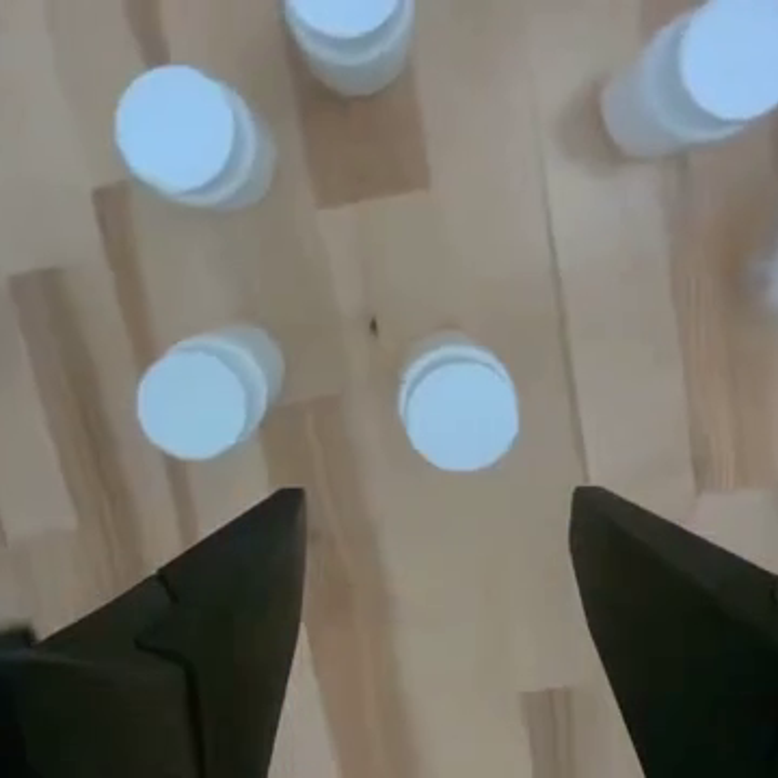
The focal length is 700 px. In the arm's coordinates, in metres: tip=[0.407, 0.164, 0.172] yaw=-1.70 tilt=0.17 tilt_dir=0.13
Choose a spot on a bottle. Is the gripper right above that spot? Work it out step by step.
Bottle: at (461, 413)
Going straight down, the gripper lands at: (426, 384)
Error right in the image ≈ 0.011 m
Error up in the image ≈ -0.009 m
Image right, in the arm's axes = (cos(yaw), sin(yaw)) = (cos(-1.70), sin(-1.70)) = (-0.129, -0.992)
Image up, in the arm's axes = (-sin(yaw), cos(yaw)) = (0.992, -0.129)
Move = error right · image right + error up · image up = 0.011 · (-0.129, -0.992) + (-0.009) · (0.992, -0.129) = (-0.010, -0.010) m
New position = tip + move = (0.407, 0.164) + (-0.010, -0.010) = (0.397, 0.154) m
Distance to move = √((-0.010)² + (-0.010)²) = 0.014 m
Lined up (within 0.02 m)? 0.014 < 0.02, so yes
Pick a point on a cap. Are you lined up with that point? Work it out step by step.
Cap: at (178, 117)
Going straight down, the gripper lands at: (426, 384)
Error right in the image ≈ -0.074 m
Error up in the image ≈ 0.080 m
Image right, in the arm's axes = (cos(yaw), sin(yaw)) = (cos(-1.70), sin(-1.70)) = (-0.129, -0.992)
Image up, in the arm's axes = (-sin(yaw), cos(yaw)) = (0.992, -0.129)
Move = error right · image right + error up · image up = -0.074 · (-0.129, -0.992) + 0.080 · (0.992, -0.129) = (0.089, 0.063) m
New position = tip + move = (0.407, 0.164) + (0.089, 0.063) = (0.496, 0.227) m
Distance to move = √(0.089² + 0.063²) = 0.109 m
Lined up (within 0.02 m)? 0.109 ≥ 0.02, so no
